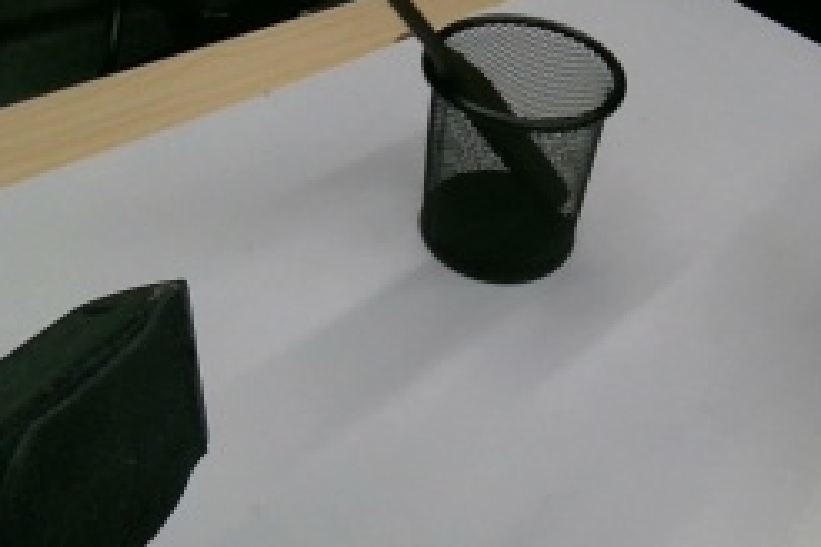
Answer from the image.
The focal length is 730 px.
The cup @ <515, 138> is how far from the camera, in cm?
29.6cm

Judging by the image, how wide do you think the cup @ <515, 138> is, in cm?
7.6cm

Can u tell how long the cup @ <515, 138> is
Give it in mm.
126mm

